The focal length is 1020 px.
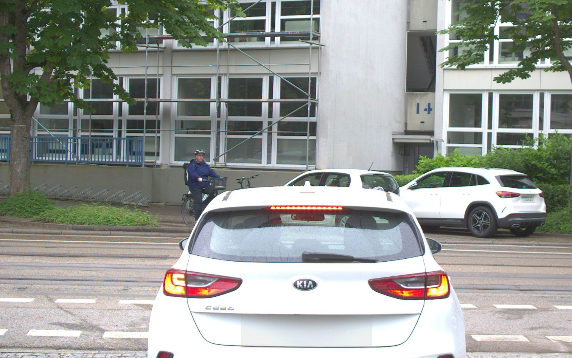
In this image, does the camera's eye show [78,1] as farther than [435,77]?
No

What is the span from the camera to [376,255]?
542 cm

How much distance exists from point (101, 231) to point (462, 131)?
20086mm

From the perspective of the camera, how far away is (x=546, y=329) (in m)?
10.5

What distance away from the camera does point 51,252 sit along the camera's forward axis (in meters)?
16.3

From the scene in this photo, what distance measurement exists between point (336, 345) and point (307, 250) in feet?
1.76

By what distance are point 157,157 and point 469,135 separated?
12517mm

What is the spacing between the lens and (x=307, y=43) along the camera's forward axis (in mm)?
31593

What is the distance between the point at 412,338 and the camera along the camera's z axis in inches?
208

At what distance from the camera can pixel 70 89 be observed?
2830 centimetres

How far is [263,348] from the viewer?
524 cm

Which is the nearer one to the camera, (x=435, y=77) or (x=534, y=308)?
(x=534, y=308)

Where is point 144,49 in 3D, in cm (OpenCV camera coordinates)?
(-388, -348, 2836)

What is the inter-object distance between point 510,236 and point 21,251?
1181 cm

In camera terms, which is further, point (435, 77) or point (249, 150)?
point (435, 77)

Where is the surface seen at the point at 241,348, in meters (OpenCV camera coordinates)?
(-0.22, 0.89, 5.30)

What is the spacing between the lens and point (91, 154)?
115ft

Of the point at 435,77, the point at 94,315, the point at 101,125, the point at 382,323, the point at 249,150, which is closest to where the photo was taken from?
the point at 382,323

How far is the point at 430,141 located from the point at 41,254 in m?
23.8

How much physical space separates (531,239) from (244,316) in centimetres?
1829

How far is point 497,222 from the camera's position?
2280 cm

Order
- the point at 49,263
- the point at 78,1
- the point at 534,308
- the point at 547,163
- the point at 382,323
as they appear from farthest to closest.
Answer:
the point at 547,163 → the point at 78,1 → the point at 49,263 → the point at 534,308 → the point at 382,323

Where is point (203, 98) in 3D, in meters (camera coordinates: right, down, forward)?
(-2.52, -2.39, 32.00)
